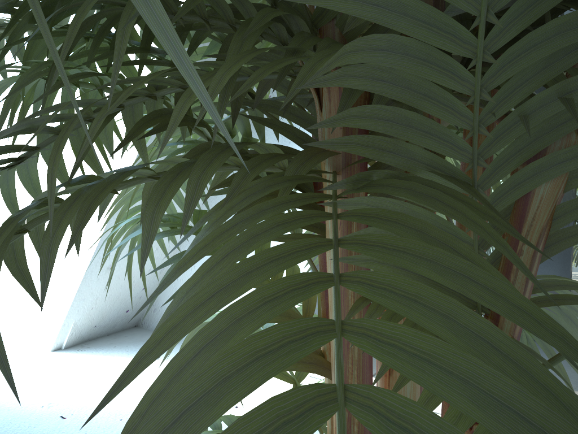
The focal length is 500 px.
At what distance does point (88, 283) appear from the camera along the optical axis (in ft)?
6.47

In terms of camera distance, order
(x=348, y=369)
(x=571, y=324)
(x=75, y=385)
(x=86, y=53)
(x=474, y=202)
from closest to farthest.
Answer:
(x=474, y=202) → (x=348, y=369) → (x=86, y=53) → (x=571, y=324) → (x=75, y=385)

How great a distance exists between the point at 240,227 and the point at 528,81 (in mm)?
142

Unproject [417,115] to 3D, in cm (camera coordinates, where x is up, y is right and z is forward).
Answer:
(5, 6, 23)

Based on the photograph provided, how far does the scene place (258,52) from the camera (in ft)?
0.75

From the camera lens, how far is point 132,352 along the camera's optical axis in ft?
6.89

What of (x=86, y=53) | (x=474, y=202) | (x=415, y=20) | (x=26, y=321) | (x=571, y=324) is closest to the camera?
(x=415, y=20)

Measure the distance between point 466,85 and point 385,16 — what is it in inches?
2.0

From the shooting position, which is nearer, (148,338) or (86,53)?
(86,53)

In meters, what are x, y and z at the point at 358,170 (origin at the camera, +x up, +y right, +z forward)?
(0.03, 0.04, 0.31)

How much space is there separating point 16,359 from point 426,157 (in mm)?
2195

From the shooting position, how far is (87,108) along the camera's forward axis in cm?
25

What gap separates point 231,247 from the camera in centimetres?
21

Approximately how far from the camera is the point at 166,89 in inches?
11.2

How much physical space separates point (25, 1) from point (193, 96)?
0.67 ft

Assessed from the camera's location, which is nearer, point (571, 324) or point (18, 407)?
point (571, 324)

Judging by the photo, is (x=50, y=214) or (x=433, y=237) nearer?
(x=433, y=237)

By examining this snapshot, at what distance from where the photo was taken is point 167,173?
0.92 feet

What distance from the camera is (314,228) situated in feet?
1.15

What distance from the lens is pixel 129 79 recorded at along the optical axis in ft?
0.85

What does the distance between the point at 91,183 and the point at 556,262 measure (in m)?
1.37

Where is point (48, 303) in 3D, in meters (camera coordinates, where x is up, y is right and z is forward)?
(-0.36, -1.00, 2.09)

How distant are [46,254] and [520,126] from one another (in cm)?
24
